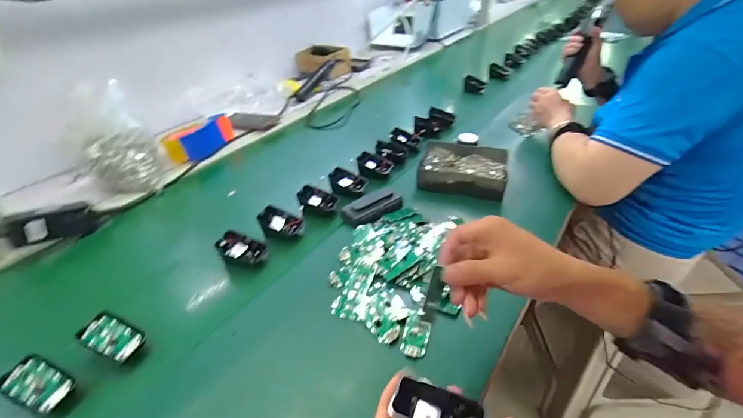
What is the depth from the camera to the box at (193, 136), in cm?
86.4
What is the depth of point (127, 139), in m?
0.676
